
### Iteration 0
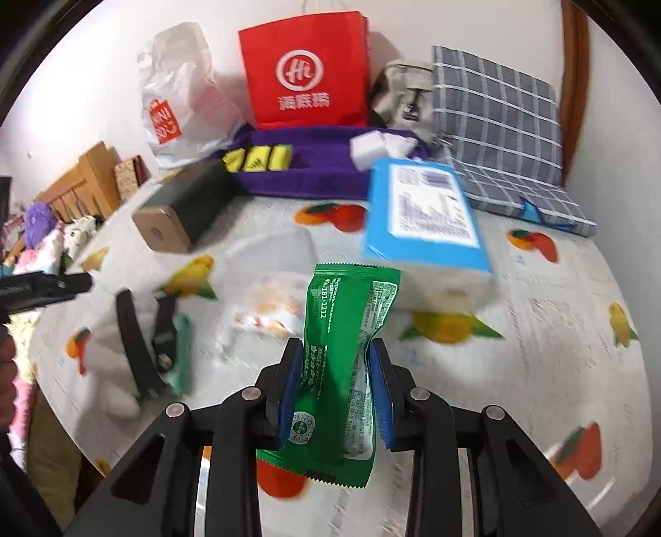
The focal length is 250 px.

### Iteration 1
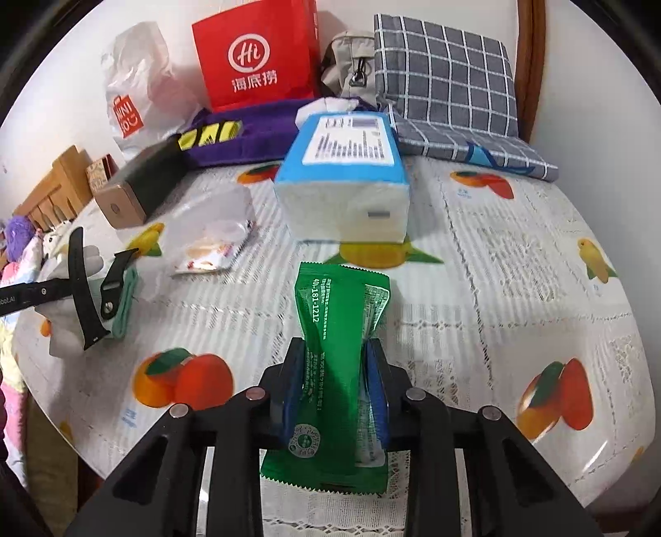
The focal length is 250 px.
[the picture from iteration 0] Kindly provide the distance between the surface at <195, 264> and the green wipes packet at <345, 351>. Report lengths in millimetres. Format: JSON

{"answer_mm": 212}

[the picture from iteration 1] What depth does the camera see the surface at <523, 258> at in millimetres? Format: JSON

{"answer_mm": 174}

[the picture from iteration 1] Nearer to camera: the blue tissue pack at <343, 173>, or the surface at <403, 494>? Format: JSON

{"answer": "surface at <403, 494>"}

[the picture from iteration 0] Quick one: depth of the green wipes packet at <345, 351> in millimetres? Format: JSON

{"answer_mm": 112}

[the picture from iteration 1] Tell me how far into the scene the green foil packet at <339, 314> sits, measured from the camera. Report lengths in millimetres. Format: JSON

{"answer_mm": 120}

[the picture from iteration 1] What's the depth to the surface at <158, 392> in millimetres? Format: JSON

{"answer_mm": 124}

